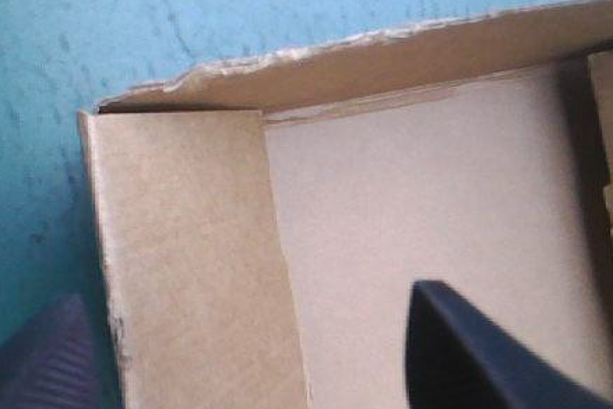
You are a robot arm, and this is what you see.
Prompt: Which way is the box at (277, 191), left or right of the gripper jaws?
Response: right

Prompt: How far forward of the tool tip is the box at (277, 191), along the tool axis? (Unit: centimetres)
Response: approx. 17.8 cm

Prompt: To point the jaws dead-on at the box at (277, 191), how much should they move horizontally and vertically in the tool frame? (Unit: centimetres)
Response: 1.6 cm to the right, then 5.0 cm down

